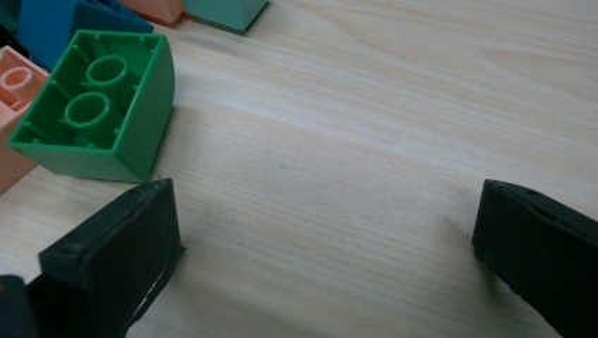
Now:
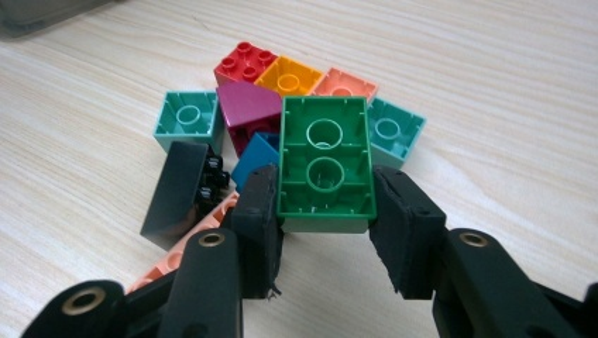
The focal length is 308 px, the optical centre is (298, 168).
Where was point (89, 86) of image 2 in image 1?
out of view
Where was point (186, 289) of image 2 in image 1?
on the gripper
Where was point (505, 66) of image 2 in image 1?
out of view
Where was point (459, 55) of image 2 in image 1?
out of view
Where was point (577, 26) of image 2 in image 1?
out of view
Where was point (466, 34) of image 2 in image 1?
out of view
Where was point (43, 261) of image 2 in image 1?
out of view
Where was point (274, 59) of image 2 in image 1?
out of view
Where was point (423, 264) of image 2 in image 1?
on the gripper
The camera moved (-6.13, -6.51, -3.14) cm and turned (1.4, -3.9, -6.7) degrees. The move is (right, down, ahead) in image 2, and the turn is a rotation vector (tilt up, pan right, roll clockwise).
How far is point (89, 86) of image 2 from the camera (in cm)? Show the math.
Match in image 1: out of view, so can't triangulate
Estimated depth ≈ 21.2 cm
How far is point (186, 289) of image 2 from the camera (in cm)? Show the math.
Match in image 1: it moves with the camera, so can't triangulate
Estimated depth ≈ 5.4 cm
